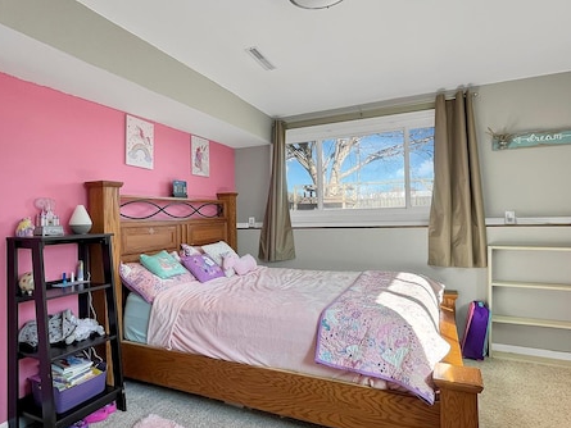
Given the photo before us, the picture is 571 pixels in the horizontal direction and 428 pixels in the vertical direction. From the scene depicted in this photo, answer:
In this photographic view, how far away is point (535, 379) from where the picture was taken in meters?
2.87

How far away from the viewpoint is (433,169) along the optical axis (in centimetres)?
373

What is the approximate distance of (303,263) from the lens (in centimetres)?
407

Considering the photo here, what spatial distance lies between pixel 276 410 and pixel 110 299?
129 centimetres

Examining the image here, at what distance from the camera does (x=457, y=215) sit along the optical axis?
3.44 m

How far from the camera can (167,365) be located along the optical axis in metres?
2.31

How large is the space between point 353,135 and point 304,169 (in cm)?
70

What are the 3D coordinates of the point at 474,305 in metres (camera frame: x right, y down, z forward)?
(1.65, 0.82, 3.29)

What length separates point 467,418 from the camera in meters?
1.59

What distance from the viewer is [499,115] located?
3435mm

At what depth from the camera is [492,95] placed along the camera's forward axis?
3449 mm

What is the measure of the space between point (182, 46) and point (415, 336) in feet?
7.72

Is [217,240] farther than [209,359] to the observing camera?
Yes

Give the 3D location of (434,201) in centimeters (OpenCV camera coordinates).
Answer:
(143, -12, 354)

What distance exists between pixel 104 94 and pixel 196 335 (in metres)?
1.84

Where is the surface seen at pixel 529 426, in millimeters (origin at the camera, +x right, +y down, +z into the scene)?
(1411, 1246, 2220)

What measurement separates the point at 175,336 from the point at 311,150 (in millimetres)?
2772

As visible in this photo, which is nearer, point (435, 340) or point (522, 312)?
point (435, 340)

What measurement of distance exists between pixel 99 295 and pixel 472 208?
11.0 feet

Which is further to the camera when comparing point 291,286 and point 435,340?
point 291,286

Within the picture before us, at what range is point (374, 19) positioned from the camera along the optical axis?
2.20 meters

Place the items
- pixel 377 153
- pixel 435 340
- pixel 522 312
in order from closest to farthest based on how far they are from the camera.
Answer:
pixel 435 340 → pixel 522 312 → pixel 377 153

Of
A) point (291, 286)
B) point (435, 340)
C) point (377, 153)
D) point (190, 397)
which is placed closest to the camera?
point (435, 340)
